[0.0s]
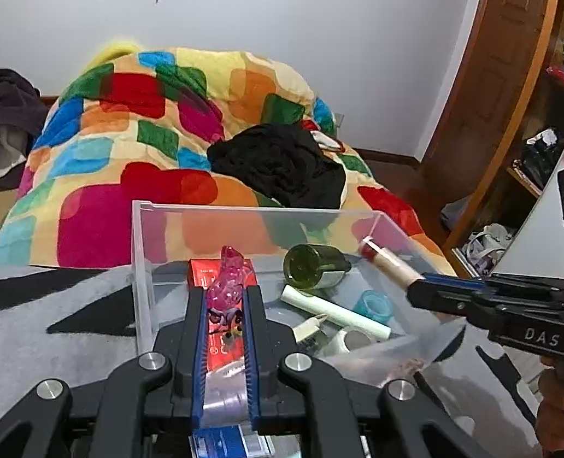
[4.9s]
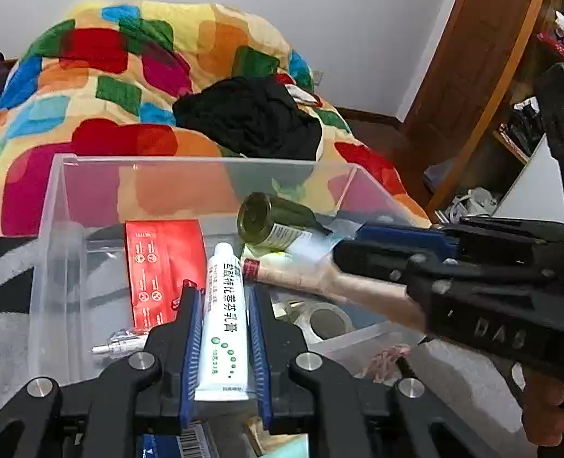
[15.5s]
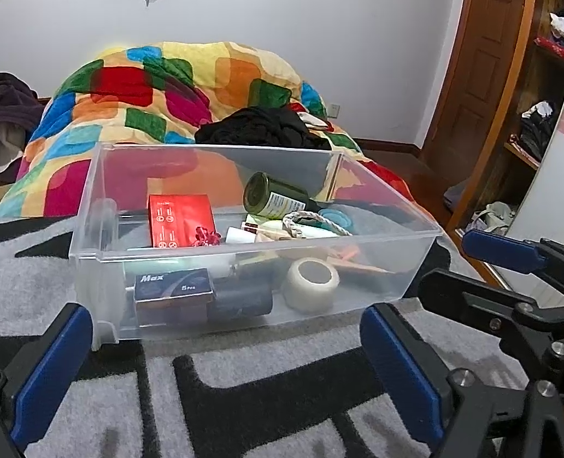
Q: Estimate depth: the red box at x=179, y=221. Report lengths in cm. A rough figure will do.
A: 27
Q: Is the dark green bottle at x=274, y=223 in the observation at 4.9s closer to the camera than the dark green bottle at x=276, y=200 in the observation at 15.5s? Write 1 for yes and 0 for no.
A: 1
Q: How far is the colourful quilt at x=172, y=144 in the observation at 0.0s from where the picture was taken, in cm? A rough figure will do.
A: 69
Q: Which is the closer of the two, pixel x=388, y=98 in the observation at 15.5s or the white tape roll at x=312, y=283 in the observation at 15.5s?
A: white tape roll at x=312, y=283 in the observation at 15.5s
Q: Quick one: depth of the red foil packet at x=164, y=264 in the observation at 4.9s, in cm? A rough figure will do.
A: 21
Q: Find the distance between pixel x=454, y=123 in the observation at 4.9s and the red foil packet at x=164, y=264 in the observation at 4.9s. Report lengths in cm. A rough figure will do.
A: 228
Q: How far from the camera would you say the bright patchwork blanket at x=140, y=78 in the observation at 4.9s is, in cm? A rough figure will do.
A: 63
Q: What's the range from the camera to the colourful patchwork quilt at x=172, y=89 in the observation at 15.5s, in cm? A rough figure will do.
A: 78
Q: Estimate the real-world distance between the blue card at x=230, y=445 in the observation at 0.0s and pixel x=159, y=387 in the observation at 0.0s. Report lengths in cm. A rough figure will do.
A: 14
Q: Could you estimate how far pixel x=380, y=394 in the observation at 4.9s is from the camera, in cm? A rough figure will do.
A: 7
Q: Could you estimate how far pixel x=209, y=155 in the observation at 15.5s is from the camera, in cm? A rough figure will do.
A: 30
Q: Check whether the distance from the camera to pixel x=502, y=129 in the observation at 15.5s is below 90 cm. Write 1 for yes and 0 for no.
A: 0
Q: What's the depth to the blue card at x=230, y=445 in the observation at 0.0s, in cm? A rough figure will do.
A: 18
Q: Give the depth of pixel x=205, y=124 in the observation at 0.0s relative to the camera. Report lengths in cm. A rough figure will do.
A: 79
